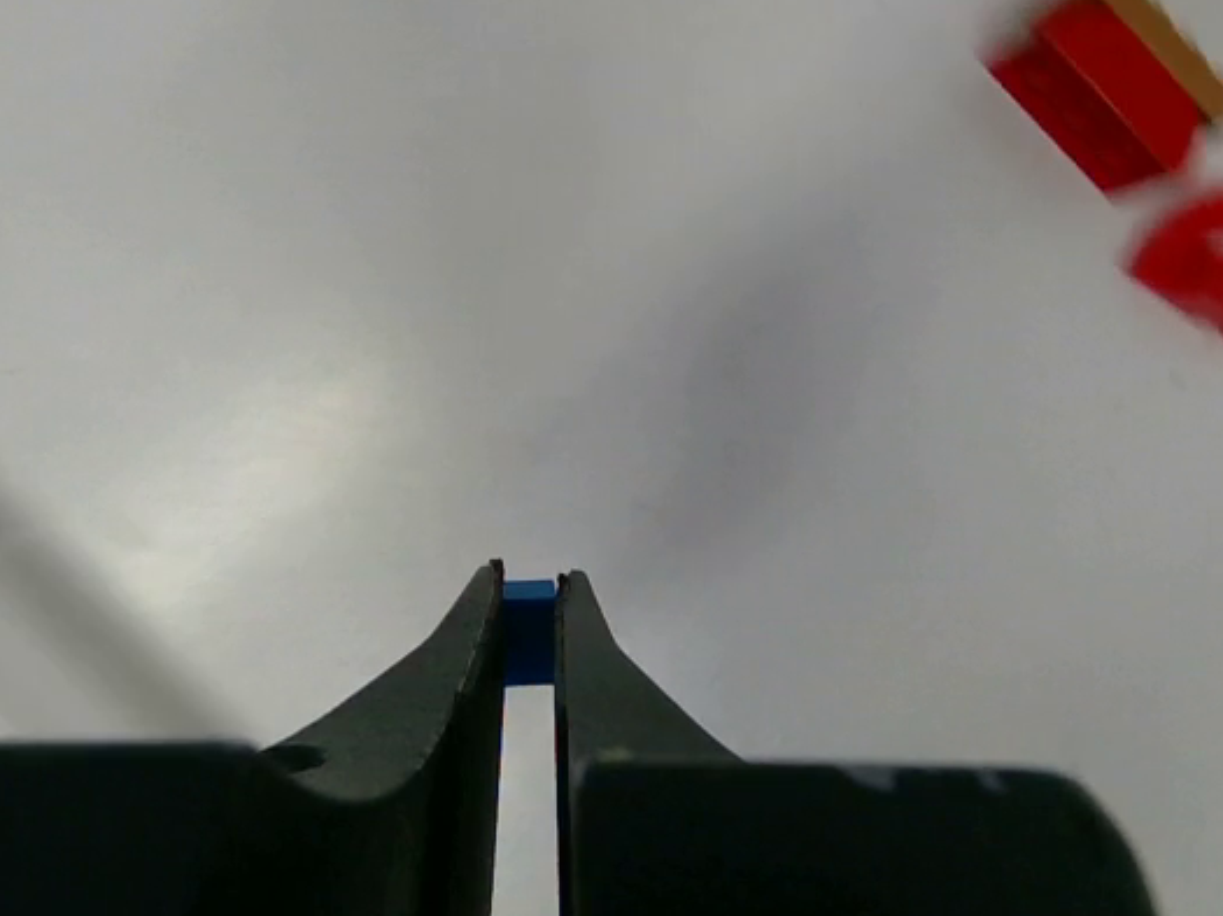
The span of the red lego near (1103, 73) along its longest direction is 5.6 cm.
